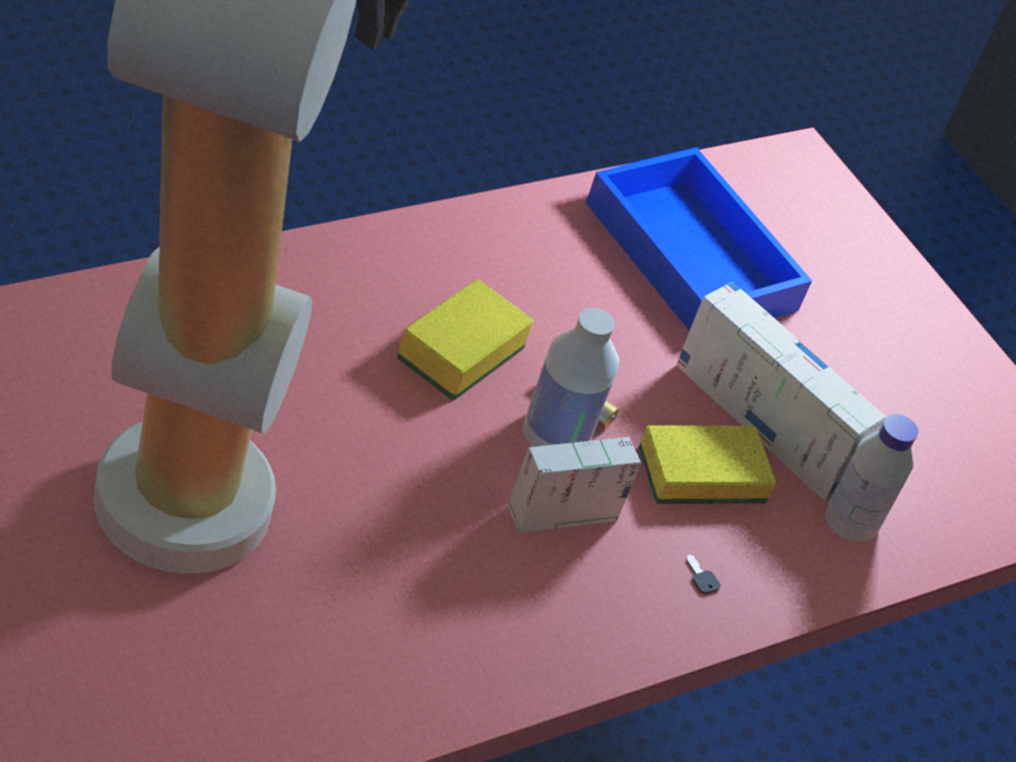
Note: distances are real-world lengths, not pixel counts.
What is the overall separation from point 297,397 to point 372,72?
165.6cm

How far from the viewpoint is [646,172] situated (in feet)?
6.786

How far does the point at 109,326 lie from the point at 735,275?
599 millimetres

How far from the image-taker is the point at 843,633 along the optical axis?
1.787 metres

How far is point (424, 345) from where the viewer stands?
183.1 cm

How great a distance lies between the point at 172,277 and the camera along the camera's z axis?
143.6cm

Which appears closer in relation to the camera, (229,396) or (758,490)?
(229,396)

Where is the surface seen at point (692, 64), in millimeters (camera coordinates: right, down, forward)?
(308, -529, 3592)

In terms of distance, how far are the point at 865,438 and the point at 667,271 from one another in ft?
0.917

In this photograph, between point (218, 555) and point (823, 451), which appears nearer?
point (218, 555)

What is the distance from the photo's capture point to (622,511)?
1.800 m

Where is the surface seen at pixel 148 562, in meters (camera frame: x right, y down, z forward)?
(-0.275, 0.138, 1.641)

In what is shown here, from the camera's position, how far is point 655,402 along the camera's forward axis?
1.898 metres

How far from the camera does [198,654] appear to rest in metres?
1.604

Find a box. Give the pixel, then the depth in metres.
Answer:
(573, 484), 1.730 metres

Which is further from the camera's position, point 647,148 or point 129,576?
point 647,148

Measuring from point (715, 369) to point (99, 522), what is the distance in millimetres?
567

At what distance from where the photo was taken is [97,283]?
6.050 feet
